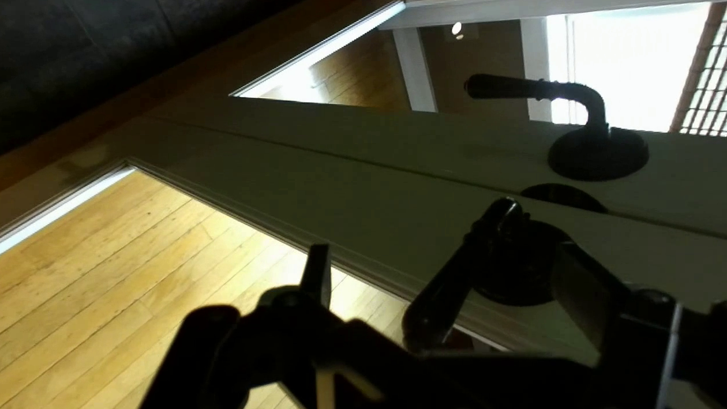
**Question:** Please report the distance between the lens and the spot at x=386, y=172. Answer in a sentence.
**Answer:** The spot at x=386, y=172 sits about 39.8cm away.

**Question:** Please report the distance between the lens and the spot at x=116, y=390. Answer in a sentence.
**Answer:** The spot at x=116, y=390 sits about 108.3cm away.

**Question:** Please report the distance between the lens and the spot at x=101, y=367. Answer in a sentence.
**Answer:** The spot at x=101, y=367 sits about 104.4cm away.

